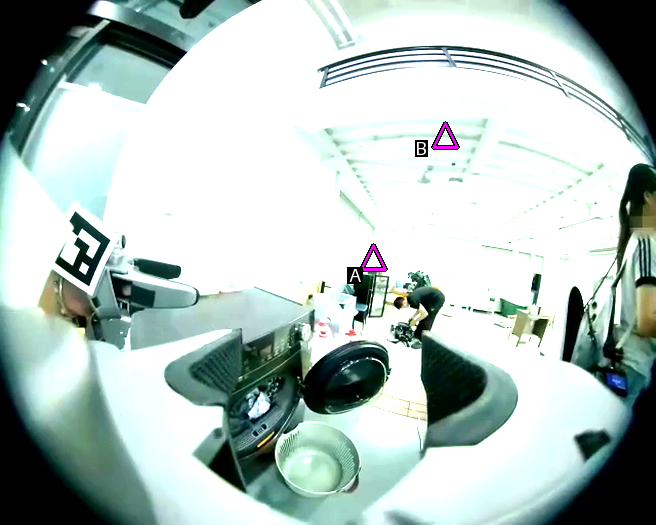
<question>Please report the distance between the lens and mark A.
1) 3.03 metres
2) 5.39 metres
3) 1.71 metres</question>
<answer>2) 5.39 metres</answer>
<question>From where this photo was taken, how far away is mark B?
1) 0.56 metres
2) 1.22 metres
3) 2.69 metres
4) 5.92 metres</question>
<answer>2) 1.22 metres</answer>
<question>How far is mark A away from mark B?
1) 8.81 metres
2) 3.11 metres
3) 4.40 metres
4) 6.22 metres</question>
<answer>3) 4.40 metres</answer>
